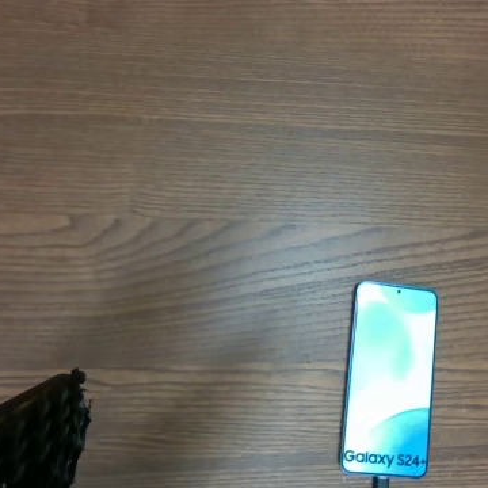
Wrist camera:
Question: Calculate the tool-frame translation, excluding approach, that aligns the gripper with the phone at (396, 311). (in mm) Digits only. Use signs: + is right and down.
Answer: 87, 148

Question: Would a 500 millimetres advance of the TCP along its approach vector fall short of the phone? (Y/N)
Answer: N.

